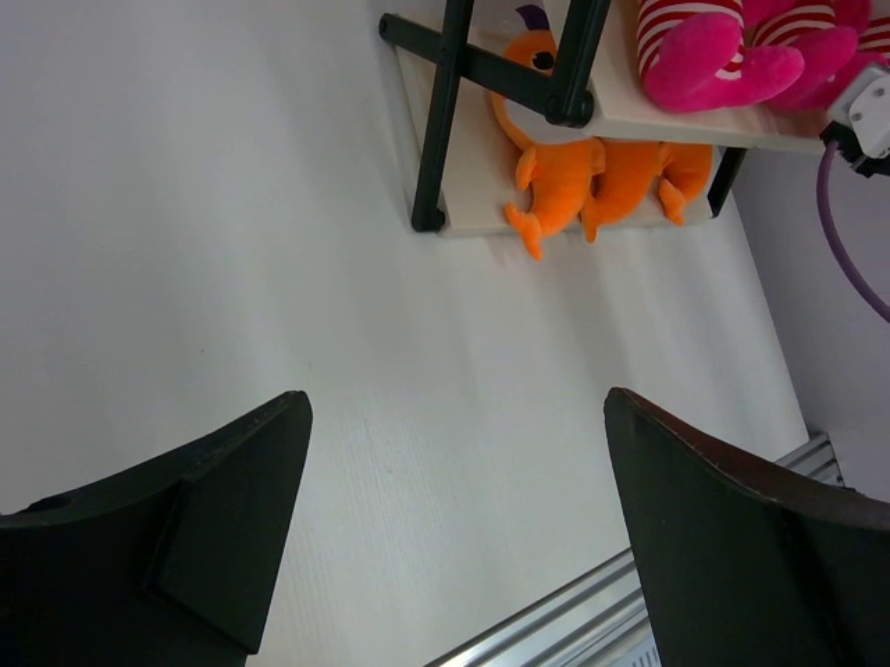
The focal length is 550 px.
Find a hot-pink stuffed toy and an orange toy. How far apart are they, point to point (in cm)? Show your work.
Hot-pink stuffed toy: pixel (697, 63), depth ≈ 34.6 cm
Orange toy: pixel (558, 170), depth ≈ 56.6 cm
Gap across the image ≈ 4.7 cm
Depth gap = 56.6 - 34.6 = 22.0 cm
Distance = √(gap across the image² + depth gap²) = √(4.7² + 22.0²) = 22.5 cm
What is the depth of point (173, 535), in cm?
7.9
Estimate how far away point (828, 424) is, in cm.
86.0
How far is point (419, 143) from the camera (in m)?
0.56
